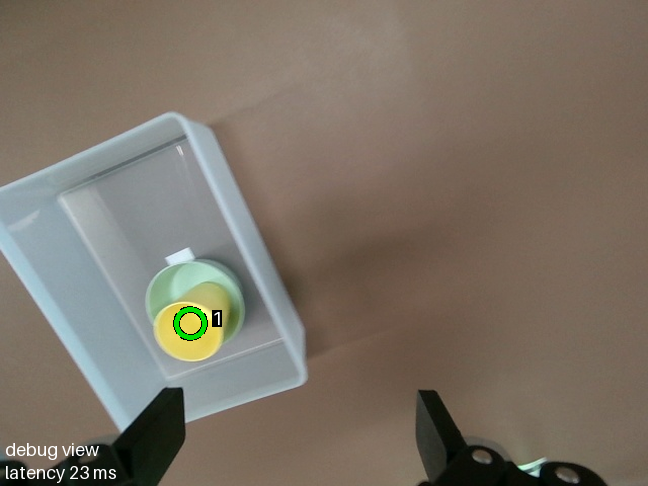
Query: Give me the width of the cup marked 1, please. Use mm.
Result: 93 mm.
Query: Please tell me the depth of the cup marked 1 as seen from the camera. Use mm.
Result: 457 mm.
